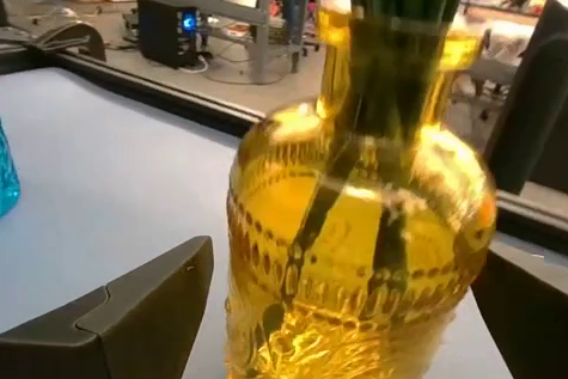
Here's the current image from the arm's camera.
In the wrist camera frame, the gripper points at the yellow vase located at (360, 199) by going up.
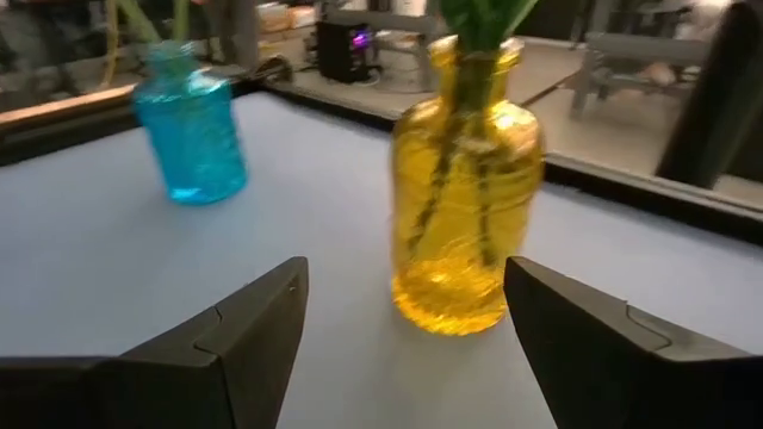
In the wrist camera frame, the gripper points at the yellow vase located at (467, 153) by going up.
